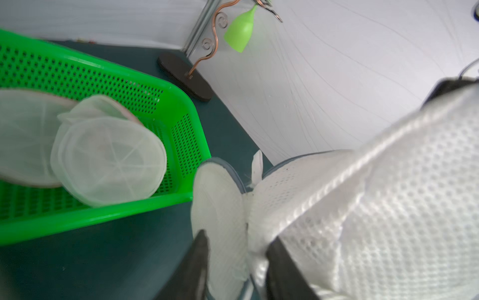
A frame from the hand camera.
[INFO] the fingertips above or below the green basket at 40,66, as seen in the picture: below
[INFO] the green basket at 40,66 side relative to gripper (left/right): left
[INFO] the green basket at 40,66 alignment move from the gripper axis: left by 0.30 m, then up by 0.07 m
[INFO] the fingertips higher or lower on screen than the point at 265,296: higher
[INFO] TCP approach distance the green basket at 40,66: 0.22 m
